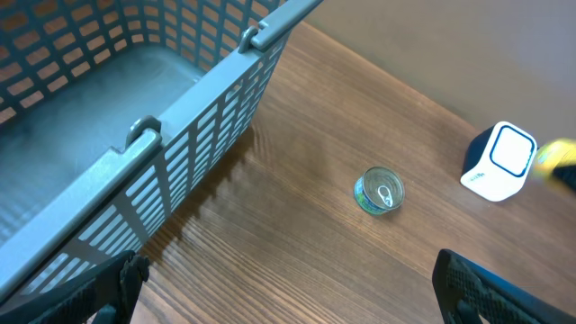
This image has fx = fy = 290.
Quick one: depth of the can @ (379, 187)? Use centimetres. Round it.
I'd estimate 47 centimetres.
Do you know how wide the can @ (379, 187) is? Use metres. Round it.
About 0.08 metres across.
